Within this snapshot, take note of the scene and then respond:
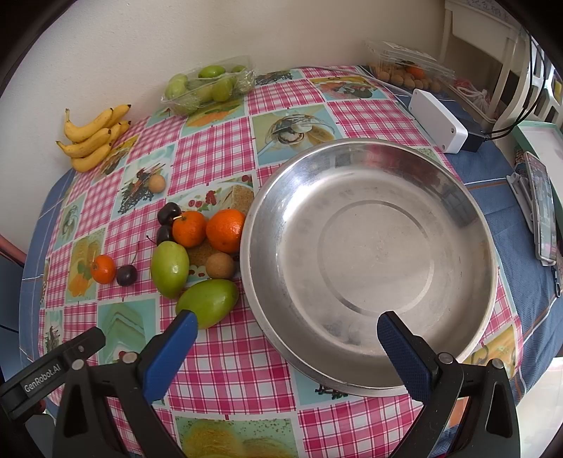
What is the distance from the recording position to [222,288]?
164 millimetres

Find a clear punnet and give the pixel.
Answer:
[408,72]

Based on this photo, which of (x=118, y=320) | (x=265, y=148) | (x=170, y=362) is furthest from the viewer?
(x=265, y=148)

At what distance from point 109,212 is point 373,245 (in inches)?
14.98

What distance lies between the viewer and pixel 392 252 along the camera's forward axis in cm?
18.4

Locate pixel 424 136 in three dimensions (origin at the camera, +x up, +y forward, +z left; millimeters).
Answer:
(165, 241, -207)

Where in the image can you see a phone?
[543,207]

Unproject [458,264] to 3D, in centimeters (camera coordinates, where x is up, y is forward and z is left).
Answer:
(-1.6, 16.5, -17.4)

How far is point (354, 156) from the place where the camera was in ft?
0.681

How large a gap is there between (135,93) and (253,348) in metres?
0.587

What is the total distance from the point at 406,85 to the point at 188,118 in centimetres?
44.4

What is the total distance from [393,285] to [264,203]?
0.135 m

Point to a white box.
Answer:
(438, 119)

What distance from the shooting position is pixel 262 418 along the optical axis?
0.453 feet

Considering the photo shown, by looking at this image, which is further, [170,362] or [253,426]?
[253,426]

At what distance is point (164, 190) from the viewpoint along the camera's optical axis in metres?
0.256

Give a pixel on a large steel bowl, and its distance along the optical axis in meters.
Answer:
(457,218), 0.174 meters

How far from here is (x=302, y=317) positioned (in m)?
0.171

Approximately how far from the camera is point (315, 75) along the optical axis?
13.49 inches

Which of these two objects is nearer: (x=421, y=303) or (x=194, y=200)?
(x=421, y=303)

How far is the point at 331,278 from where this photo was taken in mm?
183
